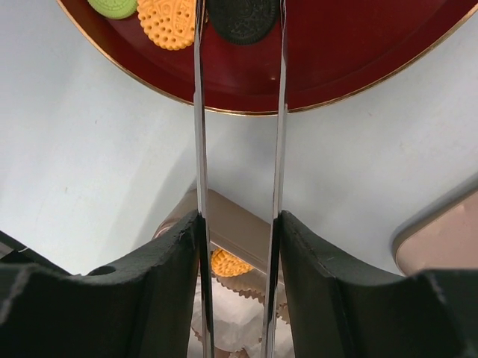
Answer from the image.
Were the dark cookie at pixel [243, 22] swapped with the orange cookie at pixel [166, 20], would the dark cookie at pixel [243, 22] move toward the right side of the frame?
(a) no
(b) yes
(a) no
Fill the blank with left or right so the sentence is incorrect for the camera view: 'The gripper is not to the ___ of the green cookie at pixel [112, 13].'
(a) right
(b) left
(a) right
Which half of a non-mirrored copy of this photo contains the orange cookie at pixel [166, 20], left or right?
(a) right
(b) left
(b) left
